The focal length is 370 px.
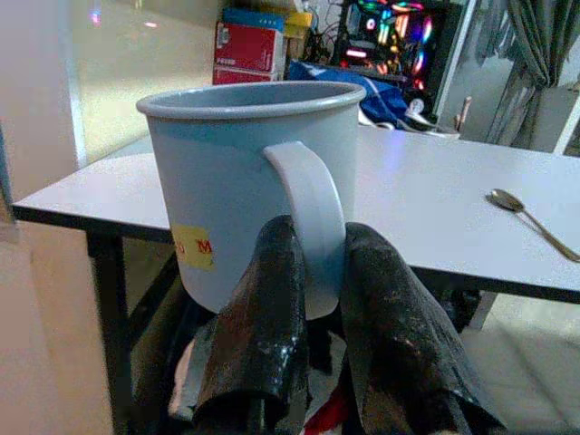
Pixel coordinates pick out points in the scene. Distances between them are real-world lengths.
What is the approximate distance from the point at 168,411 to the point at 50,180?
0.455 meters

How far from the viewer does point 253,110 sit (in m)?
0.100

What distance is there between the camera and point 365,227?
9.1 cm

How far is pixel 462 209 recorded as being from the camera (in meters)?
0.457

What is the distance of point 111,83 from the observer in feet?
1.610

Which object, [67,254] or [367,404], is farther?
[67,254]

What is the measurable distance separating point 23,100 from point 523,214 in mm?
611

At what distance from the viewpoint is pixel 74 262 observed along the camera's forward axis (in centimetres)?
49.5

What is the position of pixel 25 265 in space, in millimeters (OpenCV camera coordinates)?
(-371, 75, 514)

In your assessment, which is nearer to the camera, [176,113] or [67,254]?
[176,113]

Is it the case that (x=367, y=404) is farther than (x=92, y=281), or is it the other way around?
(x=92, y=281)

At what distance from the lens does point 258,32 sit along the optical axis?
87.5 centimetres

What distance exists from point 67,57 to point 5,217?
0.233m

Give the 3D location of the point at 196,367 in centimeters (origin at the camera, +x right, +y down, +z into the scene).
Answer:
(-17.9, 29.9, 70.0)

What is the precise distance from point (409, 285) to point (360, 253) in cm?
1.3

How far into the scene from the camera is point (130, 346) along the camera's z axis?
502mm

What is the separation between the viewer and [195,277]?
141 mm

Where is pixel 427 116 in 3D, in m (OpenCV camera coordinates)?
(0.451, -0.312, 1.196)

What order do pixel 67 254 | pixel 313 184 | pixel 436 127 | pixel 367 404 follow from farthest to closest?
pixel 436 127 > pixel 67 254 > pixel 313 184 > pixel 367 404

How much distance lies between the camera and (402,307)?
62 mm

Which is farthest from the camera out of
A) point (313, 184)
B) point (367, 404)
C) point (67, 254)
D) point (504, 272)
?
point (67, 254)

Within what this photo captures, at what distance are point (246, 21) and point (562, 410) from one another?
1336mm

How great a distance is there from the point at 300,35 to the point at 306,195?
105.7 centimetres
